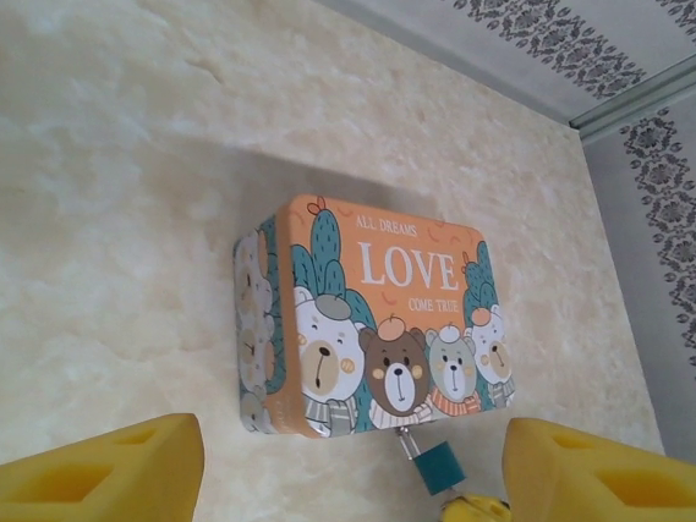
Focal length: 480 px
1. What is the distance between the camera and the surface at (586,149), in centimetres? Tell me briefly.
That's 78.9 centimeters.
2. What is the distance between the camera and the surface at (313,422), in centimetres? Tell me briefly.
That's 22.4 centimeters.
3. What is the distance between the camera and the surface at (557,131), in centimetres? Tell me briefly.
That's 68.7 centimeters.
4. What is the distance between the camera and the surface at (612,40), in centimetres? Tell me briefly.
That's 60.9 centimeters.
5. What is the distance between the camera and the surface at (449,10), in centimetres? Tell me briefly.
That's 52.7 centimeters.
6. What is the distance between the camera and the surface at (454,327), in centimetres? Tell me briefly.
That's 31.0 centimeters.
7. Any idea how far the surface at (454,327) is from the surface at (96,157), in centimetres? Tell me briefly.
My estimate is 23.8 centimeters.
